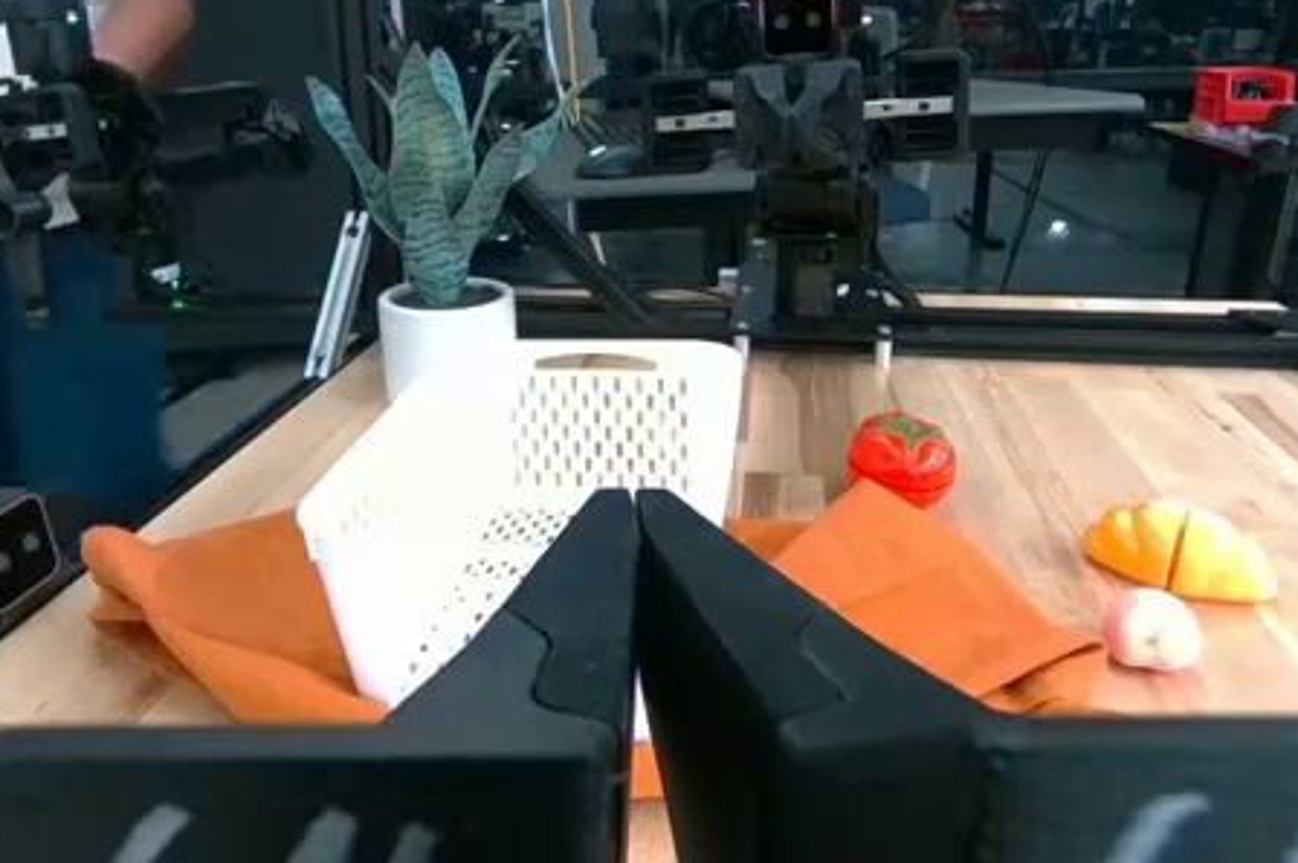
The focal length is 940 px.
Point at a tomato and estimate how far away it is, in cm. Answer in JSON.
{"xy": [899, 453], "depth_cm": 47.5}
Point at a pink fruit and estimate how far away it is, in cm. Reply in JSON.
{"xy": [1151, 626], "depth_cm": 36.3}
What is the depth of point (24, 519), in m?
0.408
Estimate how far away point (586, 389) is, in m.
0.477
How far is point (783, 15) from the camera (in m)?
0.576
